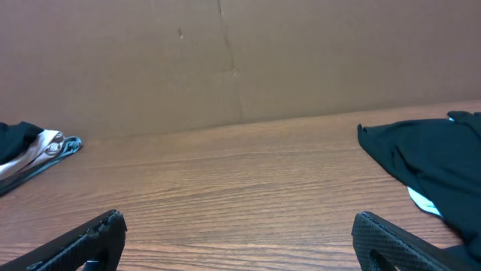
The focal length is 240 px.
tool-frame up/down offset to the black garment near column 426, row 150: 4 inches down
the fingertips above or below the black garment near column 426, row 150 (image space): below
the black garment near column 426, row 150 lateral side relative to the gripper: right
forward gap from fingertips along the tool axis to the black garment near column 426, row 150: 10 inches
